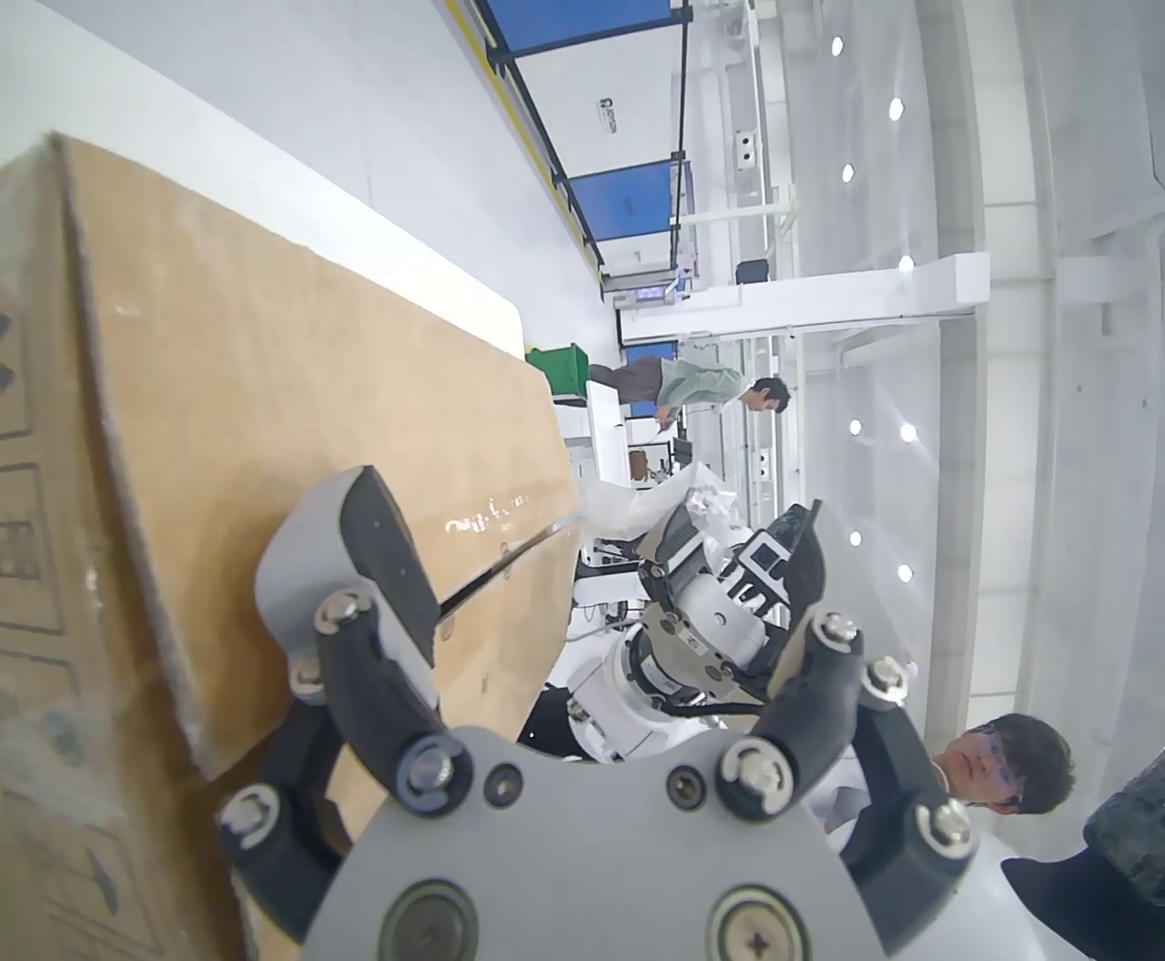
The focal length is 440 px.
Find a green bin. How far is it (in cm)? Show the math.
Pixel: (568, 369)
Edges: (557, 348), (557, 396)
Size in the image = 396 - 348 = 48 px
Actual size ~ 22.2 cm
Depth = focal length * actual size / size in the image = 440 * 22.2 / 48 = 203.5 cm
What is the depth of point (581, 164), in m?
3.50
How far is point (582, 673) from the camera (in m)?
0.38
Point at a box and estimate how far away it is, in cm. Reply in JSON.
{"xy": [187, 369], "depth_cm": 8.8}
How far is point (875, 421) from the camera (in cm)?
538.4
